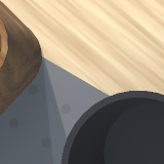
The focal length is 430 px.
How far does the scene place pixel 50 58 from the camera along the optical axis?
28.2 cm

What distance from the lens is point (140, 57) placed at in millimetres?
267

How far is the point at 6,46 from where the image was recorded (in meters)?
0.233

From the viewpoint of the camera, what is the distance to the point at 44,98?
0.280 metres

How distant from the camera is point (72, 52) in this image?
0.913 feet

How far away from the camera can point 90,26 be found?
0.907ft
